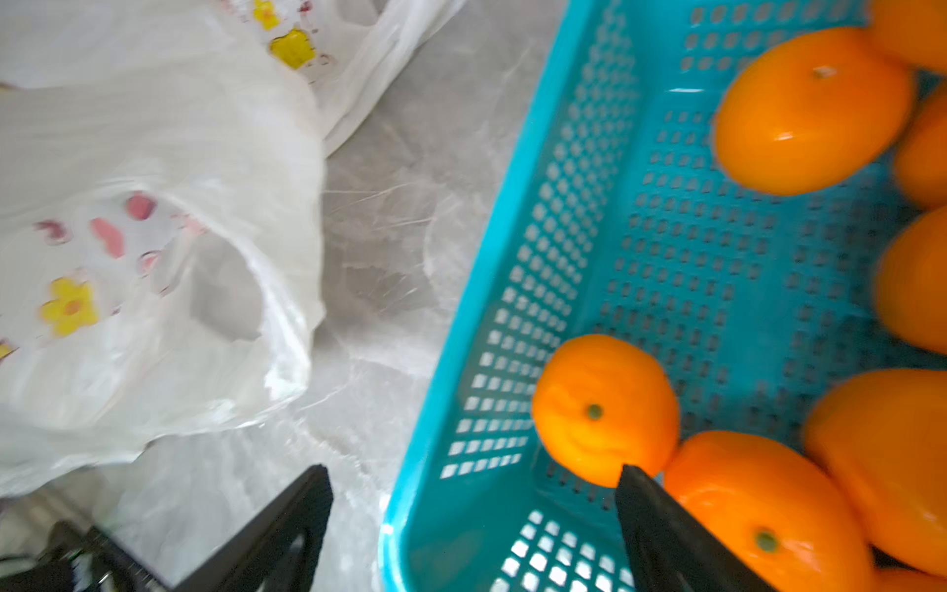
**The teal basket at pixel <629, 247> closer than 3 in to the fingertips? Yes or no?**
no

